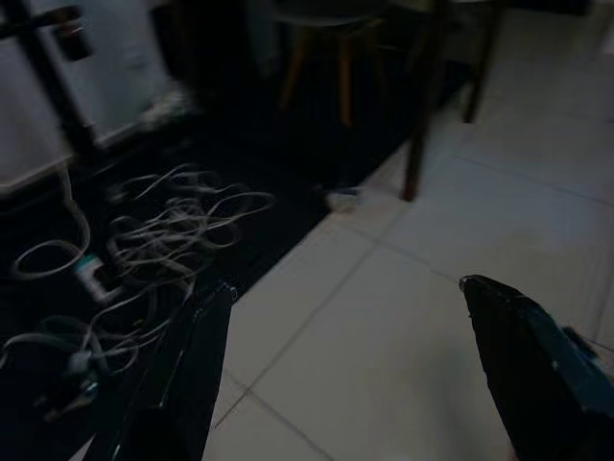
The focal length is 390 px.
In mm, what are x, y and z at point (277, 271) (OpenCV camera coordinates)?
(-91, 99, 1063)

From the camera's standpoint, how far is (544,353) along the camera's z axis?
7.3 centimetres

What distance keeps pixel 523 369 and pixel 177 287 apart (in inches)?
40.68

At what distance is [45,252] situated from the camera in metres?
1.109

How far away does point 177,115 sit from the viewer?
140.2 centimetres

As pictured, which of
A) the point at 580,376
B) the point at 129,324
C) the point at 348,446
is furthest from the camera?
the point at 129,324

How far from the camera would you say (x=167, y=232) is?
45.51 inches

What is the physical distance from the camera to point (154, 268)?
1.065 meters

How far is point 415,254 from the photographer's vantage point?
107.1cm

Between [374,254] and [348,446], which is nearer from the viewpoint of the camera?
[348,446]

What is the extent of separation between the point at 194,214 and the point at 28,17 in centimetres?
62.3

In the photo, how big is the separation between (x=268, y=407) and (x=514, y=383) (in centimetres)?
83.0

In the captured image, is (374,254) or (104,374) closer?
(104,374)

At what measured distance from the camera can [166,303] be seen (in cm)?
99.6

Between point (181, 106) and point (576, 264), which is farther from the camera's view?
point (181, 106)

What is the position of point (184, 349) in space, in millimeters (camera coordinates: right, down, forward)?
(-25, 22, 77)

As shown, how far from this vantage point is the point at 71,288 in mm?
1020

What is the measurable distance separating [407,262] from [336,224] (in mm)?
241

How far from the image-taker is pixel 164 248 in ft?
3.658

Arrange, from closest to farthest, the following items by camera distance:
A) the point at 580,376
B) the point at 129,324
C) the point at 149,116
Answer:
the point at 580,376 → the point at 129,324 → the point at 149,116

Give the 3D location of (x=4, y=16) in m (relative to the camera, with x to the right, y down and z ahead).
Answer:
(-0.708, -0.504, 0.897)

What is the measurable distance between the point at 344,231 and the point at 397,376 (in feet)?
1.439

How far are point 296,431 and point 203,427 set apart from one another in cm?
79.8
